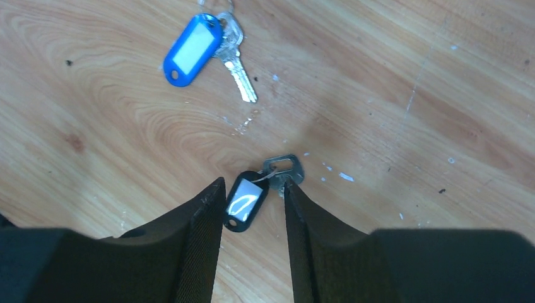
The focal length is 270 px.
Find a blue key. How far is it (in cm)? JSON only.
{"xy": [197, 43], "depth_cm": 15.8}
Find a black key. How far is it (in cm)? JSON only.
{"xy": [248, 195], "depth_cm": 17.1}
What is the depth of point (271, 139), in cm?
16.4
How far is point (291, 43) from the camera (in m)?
0.148
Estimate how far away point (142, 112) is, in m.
0.183
